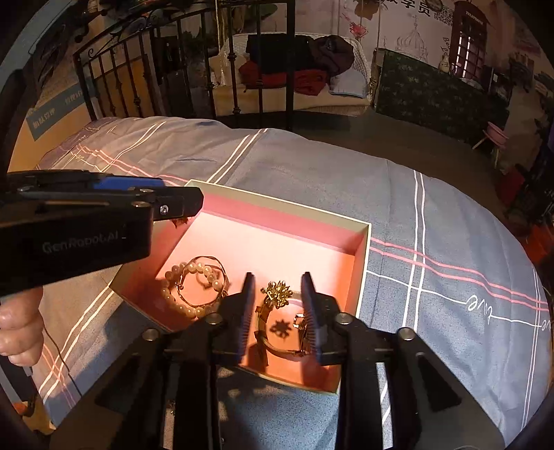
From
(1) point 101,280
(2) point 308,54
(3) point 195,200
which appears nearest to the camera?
(3) point 195,200

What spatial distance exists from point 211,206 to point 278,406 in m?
0.226

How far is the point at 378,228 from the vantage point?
245mm

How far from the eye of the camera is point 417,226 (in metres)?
0.242

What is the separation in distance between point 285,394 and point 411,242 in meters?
0.219

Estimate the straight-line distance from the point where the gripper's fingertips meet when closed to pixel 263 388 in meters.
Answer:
0.099

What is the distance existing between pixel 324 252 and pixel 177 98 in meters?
1.566

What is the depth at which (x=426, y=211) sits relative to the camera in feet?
0.844

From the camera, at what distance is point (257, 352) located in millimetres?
158

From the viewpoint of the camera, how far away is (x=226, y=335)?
2.62 inches

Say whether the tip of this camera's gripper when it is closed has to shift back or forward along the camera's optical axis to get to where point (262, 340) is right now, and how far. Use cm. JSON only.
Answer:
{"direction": "forward", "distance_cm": 2.9}

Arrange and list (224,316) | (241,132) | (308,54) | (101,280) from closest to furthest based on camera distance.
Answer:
1. (224,316)
2. (101,280)
3. (241,132)
4. (308,54)

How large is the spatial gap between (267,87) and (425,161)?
1.307 metres

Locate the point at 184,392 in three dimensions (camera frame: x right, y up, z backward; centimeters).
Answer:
(-2.4, -4.4, -3.8)

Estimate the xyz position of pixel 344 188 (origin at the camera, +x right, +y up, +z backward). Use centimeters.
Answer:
(9.8, 5.0, -29.3)

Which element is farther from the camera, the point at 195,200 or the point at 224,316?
the point at 195,200

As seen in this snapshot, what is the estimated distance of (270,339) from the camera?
0.540ft

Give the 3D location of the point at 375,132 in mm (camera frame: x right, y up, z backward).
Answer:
(851, 780, -1573)

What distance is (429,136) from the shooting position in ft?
5.414

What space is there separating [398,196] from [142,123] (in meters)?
0.666

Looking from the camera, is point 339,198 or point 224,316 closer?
point 224,316

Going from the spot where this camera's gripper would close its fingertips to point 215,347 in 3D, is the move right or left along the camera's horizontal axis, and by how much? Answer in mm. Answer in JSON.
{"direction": "left", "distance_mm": 22}

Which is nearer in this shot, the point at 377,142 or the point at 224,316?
the point at 224,316

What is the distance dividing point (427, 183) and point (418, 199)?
0.186 feet

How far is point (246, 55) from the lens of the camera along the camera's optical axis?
1245mm

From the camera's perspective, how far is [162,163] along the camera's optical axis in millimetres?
368

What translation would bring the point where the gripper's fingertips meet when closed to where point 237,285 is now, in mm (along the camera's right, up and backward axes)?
(-39, -24, -71)
